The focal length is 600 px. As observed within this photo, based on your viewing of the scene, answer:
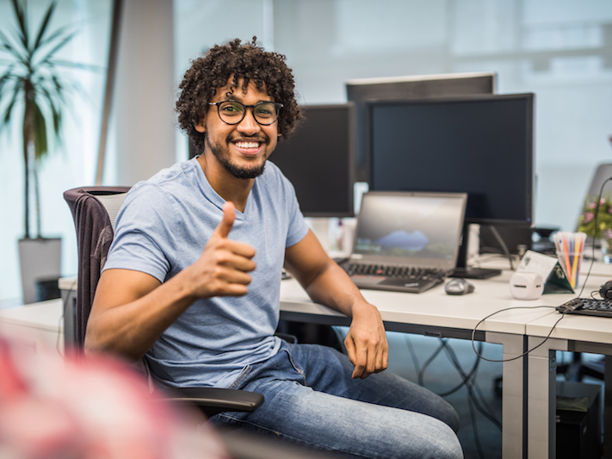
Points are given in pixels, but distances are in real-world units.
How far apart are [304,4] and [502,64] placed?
76.6 inches

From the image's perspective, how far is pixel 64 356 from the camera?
0.21 meters

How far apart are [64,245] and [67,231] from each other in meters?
0.13

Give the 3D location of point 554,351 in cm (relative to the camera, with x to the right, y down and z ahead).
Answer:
(53, 26, 128)

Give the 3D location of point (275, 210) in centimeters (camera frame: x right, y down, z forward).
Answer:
(-7, -5, 147)

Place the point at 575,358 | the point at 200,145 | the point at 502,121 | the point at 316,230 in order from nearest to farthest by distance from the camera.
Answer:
1. the point at 200,145
2. the point at 502,121
3. the point at 316,230
4. the point at 575,358

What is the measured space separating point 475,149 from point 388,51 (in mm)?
3612

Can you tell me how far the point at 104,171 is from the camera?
15.0 feet

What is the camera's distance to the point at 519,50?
476 cm

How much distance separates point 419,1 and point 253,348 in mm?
4514

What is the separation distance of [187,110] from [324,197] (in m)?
0.71

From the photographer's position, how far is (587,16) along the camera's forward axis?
4472mm

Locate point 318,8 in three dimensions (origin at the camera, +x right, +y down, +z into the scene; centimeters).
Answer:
(12, -205, 555)

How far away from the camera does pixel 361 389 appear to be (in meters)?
1.40

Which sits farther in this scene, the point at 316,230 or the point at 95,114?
the point at 95,114

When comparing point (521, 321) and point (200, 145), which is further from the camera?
point (200, 145)

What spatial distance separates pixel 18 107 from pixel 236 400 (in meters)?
3.45

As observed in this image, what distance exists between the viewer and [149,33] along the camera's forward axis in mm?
4252

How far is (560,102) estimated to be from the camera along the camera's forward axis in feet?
15.1

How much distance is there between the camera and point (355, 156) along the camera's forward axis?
2.05 m

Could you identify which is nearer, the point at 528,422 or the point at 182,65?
the point at 528,422

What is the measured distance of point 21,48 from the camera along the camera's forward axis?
3895mm

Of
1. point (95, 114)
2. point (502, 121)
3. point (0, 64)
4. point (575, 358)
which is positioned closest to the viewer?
point (502, 121)
